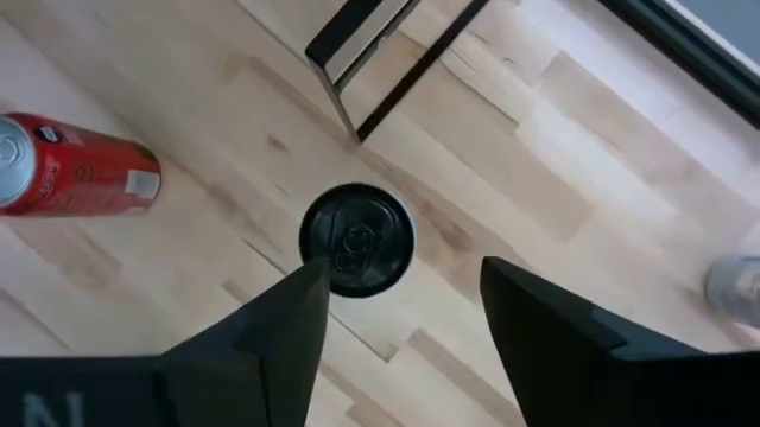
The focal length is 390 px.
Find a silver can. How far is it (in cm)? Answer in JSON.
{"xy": [734, 288], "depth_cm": 29.7}
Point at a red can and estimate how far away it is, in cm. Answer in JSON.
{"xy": [71, 166], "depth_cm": 23.8}
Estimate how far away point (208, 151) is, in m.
0.341
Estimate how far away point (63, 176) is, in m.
0.233
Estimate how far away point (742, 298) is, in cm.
29.0
